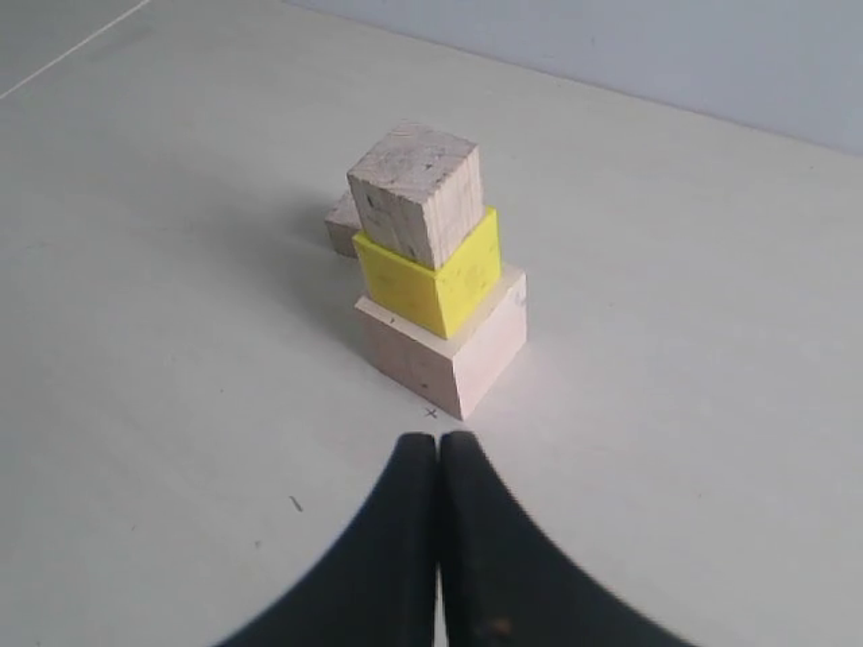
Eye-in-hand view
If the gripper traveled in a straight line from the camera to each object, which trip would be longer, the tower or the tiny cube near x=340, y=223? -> the tiny cube
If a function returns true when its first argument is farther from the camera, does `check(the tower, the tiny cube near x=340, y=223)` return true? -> no
